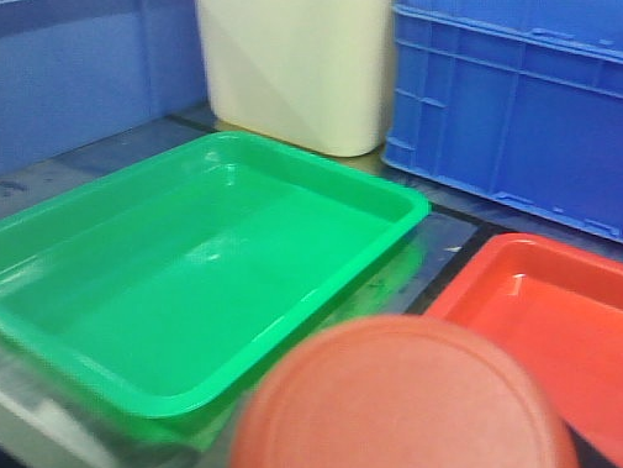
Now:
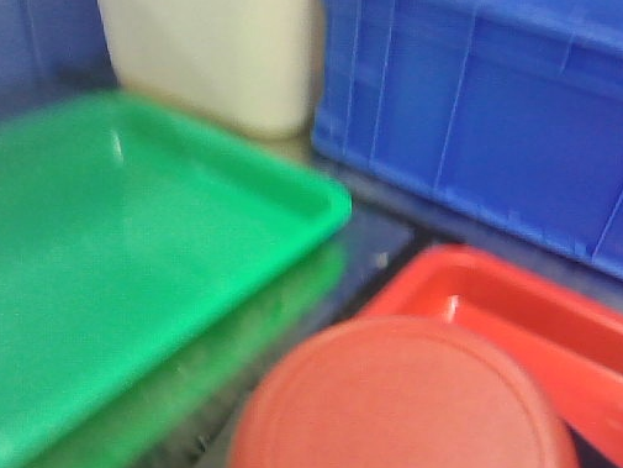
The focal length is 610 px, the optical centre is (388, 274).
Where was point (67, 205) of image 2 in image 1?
[204, 215]
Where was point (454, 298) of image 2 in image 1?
[519, 273]
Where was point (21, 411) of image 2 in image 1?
[211, 355]
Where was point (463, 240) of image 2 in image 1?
[518, 230]
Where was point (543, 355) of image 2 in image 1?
[594, 309]
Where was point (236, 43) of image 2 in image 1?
[323, 83]
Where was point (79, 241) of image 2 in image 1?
[220, 240]
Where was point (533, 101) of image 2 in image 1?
[571, 113]
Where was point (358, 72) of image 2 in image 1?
[424, 99]
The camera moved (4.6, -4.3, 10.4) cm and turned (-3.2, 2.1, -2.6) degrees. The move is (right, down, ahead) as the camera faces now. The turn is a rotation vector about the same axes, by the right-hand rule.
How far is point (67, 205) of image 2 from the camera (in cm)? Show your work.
Match in image 1: (204, 215)
Lens distortion: small
Without the rotation = (204, 215) rotated by (3.2, -2.1, 2.6) degrees = (182, 170)
Shift in x = 182 - 67 = 115 px
Pixels from centre = 182 - 388 = -206 px
Depth = (focal length * move right - pixels from centre * move ahead) / shift = (610 * 4.6 - (-206) * 10.4) / 115 = (2806 - (-2142.4)) / 115 = 4948.4 / 115 = 43.0 cm
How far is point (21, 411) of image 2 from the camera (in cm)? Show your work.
Match in image 1: (211, 355)
Lens distortion: small
Without the rotation = (211, 355) rotated by (3.2, -2.1, 2.6) degrees = (185, 313)
Shift in x = 185 - 21 = 164 px
Pixels from centre = 185 - 388 = -203 px
Depth = (focal length * move right - pixels from centre * move ahead) / shift = (610 * 4.6 - (-203) * 10.4) / 164 = (2806 - (-2111.2)) / 164 = 4917.2 / 164 = 30.0 cm
